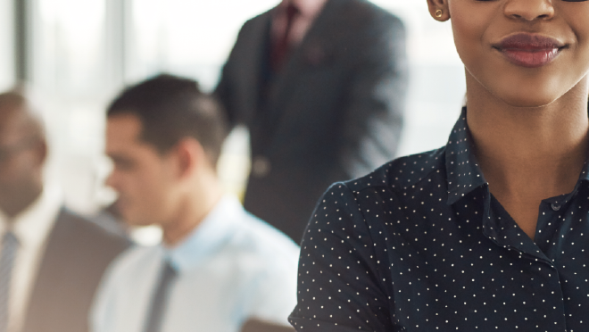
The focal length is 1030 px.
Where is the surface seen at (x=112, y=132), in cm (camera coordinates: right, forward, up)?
(-42, 236, 8)

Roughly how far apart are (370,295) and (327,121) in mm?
1468

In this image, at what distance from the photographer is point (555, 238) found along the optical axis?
1.08 m

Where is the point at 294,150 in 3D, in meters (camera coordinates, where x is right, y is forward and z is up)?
(0.00, 2.59, 0.04)

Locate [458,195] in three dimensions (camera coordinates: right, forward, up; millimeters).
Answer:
(175, 1103, -32)

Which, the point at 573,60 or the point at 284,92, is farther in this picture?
the point at 284,92

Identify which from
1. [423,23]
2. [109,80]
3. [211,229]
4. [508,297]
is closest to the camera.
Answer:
[508,297]

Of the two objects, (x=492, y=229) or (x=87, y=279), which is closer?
(x=492, y=229)

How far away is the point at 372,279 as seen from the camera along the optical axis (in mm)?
1108

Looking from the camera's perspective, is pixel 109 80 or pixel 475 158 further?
pixel 109 80

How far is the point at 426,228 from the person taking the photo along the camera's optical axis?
1.11 metres

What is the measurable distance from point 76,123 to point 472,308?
180 inches

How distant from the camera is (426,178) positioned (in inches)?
45.3

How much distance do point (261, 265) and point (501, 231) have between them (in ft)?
3.33

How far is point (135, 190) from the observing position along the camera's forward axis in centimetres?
230

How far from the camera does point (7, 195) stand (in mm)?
2928

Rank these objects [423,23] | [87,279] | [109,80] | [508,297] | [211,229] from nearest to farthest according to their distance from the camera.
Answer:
[508,297] → [211,229] → [87,279] → [423,23] → [109,80]

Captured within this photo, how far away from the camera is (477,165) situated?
1126 mm

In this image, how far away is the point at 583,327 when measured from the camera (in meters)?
1.04

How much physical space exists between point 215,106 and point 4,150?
80 centimetres

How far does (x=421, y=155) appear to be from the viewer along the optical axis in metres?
1.20

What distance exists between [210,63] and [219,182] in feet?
6.74

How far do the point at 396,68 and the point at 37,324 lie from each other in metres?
1.11
